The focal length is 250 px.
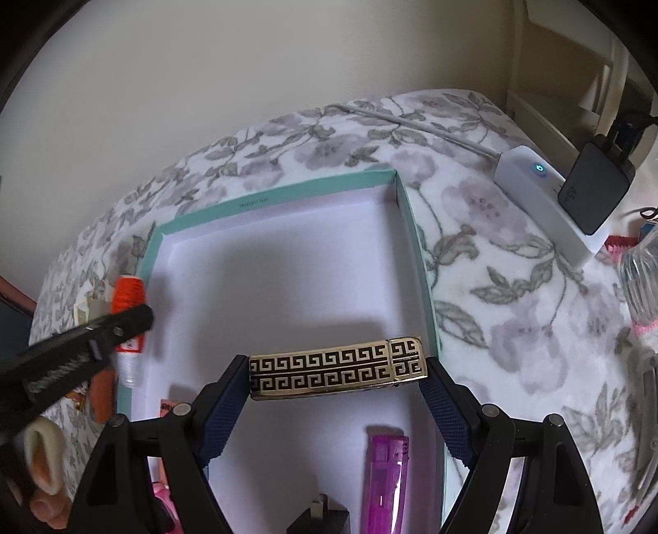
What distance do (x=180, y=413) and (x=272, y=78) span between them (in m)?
0.391

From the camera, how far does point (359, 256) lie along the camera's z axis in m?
0.173

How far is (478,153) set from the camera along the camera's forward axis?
7.74 inches

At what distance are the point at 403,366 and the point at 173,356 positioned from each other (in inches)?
7.00

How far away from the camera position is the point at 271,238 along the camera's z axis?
0.196 metres

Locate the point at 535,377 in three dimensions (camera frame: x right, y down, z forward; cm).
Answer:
(12.8, 5.6, 11.5)

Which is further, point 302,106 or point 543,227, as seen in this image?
point 302,106

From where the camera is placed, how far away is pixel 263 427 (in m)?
0.138

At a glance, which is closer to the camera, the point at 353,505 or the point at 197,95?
the point at 353,505

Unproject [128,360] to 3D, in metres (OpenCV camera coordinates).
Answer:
(-0.134, 0.047, 0.121)

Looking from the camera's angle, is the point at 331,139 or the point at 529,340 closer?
the point at 529,340

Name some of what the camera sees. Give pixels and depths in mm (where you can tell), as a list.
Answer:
- purple lighter [385, 485]: 103 mm
- black charger [596, 189]
- white power strip [547, 206]
- box [415, 247]: 141 mm

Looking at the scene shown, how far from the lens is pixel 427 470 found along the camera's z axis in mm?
107

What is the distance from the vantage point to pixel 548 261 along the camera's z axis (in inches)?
5.54

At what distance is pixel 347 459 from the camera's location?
121mm

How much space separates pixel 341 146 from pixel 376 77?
0.172 meters

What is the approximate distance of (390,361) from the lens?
104mm

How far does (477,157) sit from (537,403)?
0.716ft
